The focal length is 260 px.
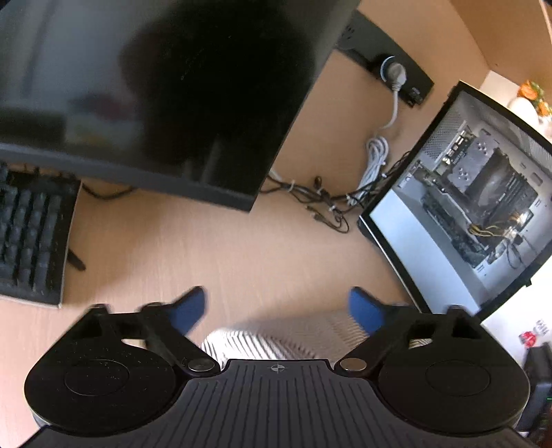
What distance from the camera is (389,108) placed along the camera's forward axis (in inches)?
18.30

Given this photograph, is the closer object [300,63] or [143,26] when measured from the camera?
[143,26]

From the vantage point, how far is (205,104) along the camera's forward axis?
18.4cm

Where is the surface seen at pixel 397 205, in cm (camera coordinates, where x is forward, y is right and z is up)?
(50.1, 26.2, 4.9)

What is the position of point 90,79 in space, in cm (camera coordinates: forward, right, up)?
(13.5, -13.5, 11.1)

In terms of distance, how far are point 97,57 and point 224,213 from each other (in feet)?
0.904

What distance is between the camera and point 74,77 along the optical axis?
0.416ft

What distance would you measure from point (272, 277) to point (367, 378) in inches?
10.79

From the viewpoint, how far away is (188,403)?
0.046 meters

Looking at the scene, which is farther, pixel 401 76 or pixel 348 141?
pixel 348 141

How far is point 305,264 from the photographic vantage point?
1.253 ft

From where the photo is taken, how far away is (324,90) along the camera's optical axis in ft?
1.337

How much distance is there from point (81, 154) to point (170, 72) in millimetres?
98

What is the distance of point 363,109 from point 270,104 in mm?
341

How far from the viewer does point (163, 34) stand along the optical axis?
137 millimetres

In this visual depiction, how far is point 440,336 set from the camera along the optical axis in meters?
0.067

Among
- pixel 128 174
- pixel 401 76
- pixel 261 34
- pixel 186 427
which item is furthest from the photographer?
pixel 401 76

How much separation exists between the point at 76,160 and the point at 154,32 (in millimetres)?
119

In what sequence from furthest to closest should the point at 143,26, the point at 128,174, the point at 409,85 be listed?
the point at 409,85 > the point at 128,174 > the point at 143,26

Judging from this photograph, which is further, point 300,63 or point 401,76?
point 401,76

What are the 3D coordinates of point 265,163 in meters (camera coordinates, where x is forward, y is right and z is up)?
(0.234, -0.006, 0.060)

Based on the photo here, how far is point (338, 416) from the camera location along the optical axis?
0.142 feet

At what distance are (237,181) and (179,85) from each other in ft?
0.331
